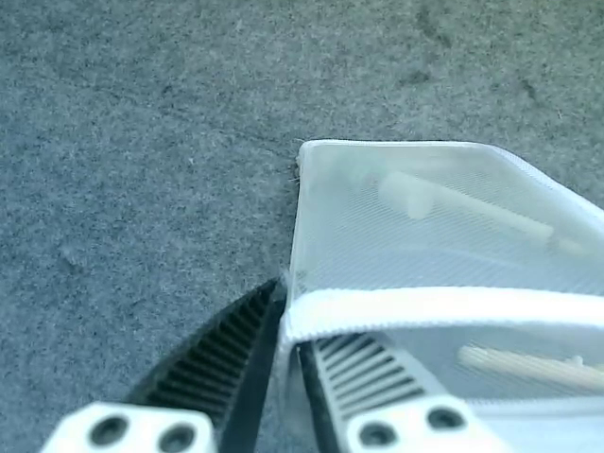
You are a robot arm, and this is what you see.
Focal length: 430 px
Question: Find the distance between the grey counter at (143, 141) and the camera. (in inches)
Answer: Roughly 10.9 in from the viewpoint.

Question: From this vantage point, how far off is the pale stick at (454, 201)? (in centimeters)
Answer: That's 24.9 cm.

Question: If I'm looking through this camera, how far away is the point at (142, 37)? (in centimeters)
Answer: I'd say 28.3 cm.

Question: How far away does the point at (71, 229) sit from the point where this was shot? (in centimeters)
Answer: 27.3 cm or so.

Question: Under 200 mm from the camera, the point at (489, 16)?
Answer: no

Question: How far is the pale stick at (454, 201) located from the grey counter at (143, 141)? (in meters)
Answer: Around 0.196 m.

